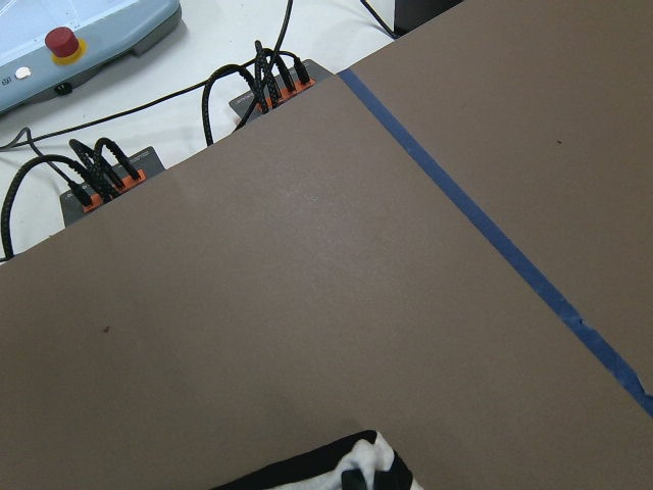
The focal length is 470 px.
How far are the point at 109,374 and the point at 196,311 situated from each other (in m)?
0.056

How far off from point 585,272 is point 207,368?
213mm

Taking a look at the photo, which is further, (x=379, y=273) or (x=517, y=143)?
(x=517, y=143)

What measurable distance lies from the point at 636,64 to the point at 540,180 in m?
0.120

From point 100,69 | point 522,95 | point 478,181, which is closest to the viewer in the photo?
point 478,181

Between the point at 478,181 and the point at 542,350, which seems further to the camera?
the point at 478,181

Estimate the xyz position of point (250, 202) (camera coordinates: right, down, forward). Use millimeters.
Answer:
(-49, -26, 299)

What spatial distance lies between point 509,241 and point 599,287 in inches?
2.04

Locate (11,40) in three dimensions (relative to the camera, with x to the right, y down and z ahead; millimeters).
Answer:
(-338, -217, 502)

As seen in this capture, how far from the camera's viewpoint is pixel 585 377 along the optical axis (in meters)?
0.236

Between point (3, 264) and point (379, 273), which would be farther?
point (3, 264)

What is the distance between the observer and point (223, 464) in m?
0.233

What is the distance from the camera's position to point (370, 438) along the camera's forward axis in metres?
0.228

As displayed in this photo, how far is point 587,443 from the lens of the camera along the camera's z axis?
223 mm

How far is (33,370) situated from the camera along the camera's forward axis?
264mm

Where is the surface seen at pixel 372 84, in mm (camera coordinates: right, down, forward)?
(32, -112, 333)

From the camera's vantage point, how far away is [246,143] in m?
0.321

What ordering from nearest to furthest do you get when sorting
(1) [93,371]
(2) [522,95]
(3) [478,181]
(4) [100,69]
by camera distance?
1. (1) [93,371]
2. (3) [478,181]
3. (2) [522,95]
4. (4) [100,69]

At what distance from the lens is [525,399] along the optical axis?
234 mm

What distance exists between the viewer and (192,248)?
0.947 ft

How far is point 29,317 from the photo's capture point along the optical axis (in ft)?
0.911

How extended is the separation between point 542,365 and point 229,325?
6.59 inches

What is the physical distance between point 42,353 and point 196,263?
3.88 inches
